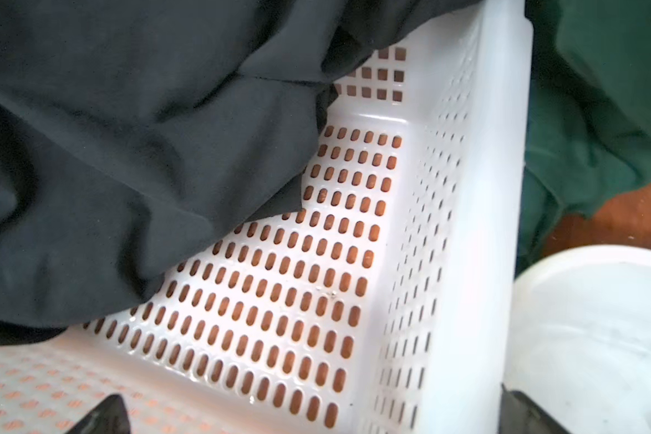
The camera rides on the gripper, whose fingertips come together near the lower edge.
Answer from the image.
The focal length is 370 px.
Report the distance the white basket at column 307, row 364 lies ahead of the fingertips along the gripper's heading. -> 8.7 centimeters.
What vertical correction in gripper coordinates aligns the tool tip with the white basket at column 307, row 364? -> Down by 8.1 centimeters.
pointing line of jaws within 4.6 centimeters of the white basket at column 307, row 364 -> Nope.
